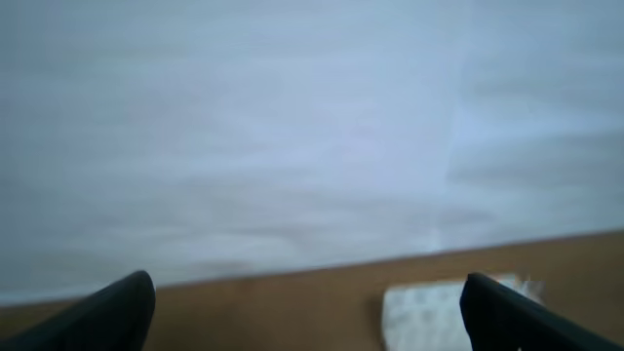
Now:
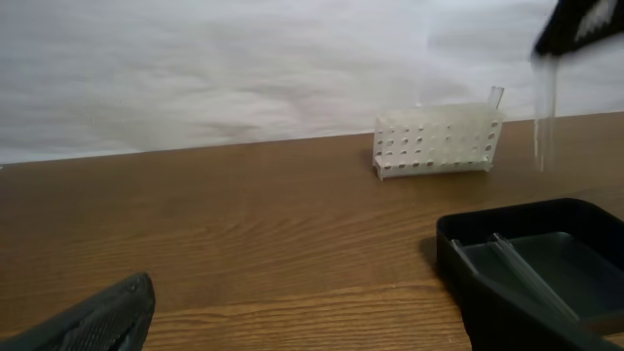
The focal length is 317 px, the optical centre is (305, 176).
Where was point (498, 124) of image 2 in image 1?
hidden
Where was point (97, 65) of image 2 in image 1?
[69, 219]
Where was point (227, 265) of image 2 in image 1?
out of view
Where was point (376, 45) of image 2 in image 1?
[384, 184]
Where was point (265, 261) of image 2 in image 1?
out of view
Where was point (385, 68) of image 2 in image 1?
[395, 205]
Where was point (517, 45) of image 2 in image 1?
[553, 173]
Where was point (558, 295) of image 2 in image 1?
out of view
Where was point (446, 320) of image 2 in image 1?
out of view
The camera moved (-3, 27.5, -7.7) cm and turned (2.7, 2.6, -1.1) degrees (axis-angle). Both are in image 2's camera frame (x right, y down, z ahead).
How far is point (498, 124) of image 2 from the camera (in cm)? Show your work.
Same point in image 1: hidden, so can't triangulate
Estimated depth ~ 46.3 cm
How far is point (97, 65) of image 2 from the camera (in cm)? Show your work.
Same point in image 1: (69, 219)
Lens distortion: small
Without the rotation = (69, 219) rotated by (-2.7, -2.6, 1.1) degrees = (43, 231)
Shift in y = 231 - 65 = 166 px
Pixels from centre = 231 - 176 = 55 px
Depth = (focal length * move down - pixels from centre * move ahead) / shift = (317 * 27.5 - 55 * (-7.7)) / 166 = (8717.5 - (-423.5)) / 166 = 9141 / 166 = 55.1 cm
